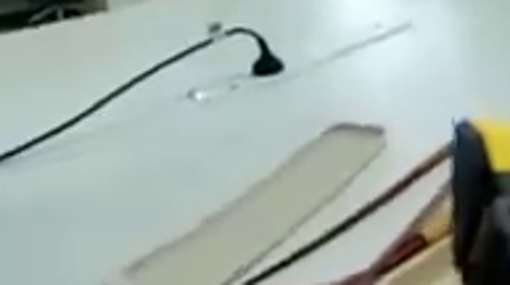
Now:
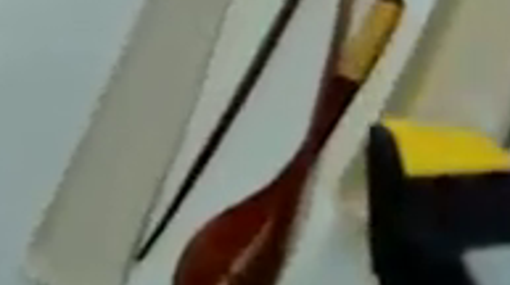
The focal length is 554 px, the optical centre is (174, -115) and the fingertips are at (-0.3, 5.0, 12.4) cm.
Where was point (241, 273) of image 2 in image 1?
out of view
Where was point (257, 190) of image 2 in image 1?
out of view
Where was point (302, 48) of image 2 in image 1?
[397, 213]
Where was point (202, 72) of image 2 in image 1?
[316, 208]
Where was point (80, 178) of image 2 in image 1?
[186, 244]
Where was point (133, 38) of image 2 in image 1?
[272, 174]
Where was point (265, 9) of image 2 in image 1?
[382, 183]
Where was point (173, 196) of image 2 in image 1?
[254, 275]
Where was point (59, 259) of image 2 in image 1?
out of view
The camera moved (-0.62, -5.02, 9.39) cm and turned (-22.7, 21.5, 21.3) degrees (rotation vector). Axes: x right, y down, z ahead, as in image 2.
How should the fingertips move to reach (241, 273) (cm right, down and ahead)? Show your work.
In image 1: out of view, so can't triangulate
Estimated depth ≈ 17.1 cm
Right of the camera ≈ 2.5 cm
Down from the camera ≈ 14.7 cm
From the fingertips = (right, down, depth) - fingertips = (2.5, 14.7, 17.1) - (-0.3, 5.0, 12.4) = (2.8, 9.7, 4.7) cm
Between the fingers? no
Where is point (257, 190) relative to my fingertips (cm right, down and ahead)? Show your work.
In image 1: out of view, so can't triangulate
Estimated depth ≈ 20.8 cm
Right of the camera ≈ 3.5 cm
Down from the camera ≈ 13.0 cm
From the fingertips = (right, down, depth) - fingertips = (3.5, 13.0, 20.8) - (-0.3, 5.0, 12.4) = (3.8, 8.0, 8.4) cm
Between the fingers? no
